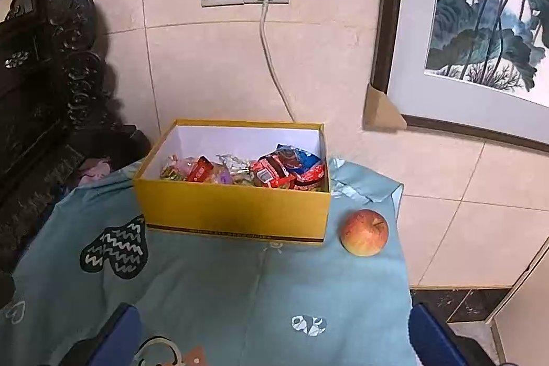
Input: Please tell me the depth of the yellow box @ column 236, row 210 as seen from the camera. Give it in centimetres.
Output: 51.9 centimetres from the camera.
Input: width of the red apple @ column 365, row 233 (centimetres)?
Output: Approximately 8.4 centimetres.
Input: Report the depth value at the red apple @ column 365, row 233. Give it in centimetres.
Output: Roughly 50.2 centimetres from the viewpoint.
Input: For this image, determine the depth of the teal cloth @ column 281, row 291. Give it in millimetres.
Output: Approximately 491 millimetres.
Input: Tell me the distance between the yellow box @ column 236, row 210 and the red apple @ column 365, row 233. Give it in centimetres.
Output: I get 21.0 centimetres.
